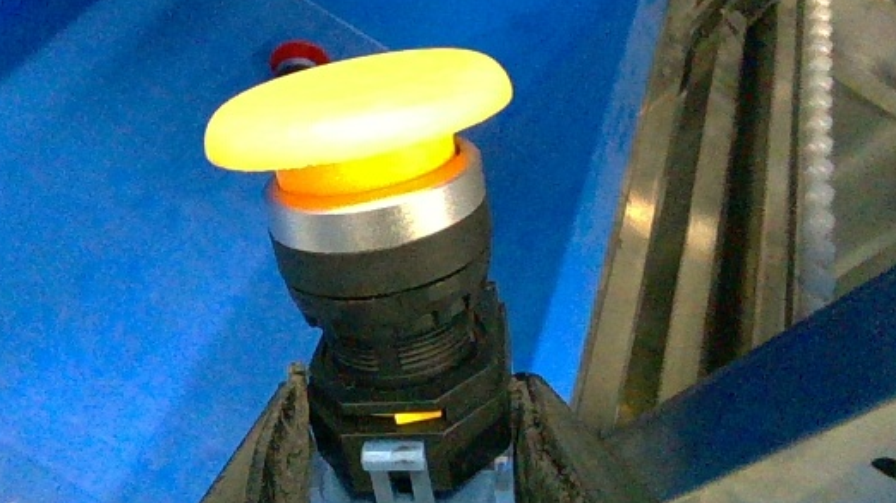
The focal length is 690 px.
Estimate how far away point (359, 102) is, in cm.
7.9
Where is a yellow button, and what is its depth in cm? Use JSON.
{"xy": [366, 122], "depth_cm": 7.8}
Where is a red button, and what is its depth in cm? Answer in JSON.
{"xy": [297, 55], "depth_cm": 47.1}
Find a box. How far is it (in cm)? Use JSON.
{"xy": [67, 261], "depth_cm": 36.0}
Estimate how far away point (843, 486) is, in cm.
22.7
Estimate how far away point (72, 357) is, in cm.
33.4
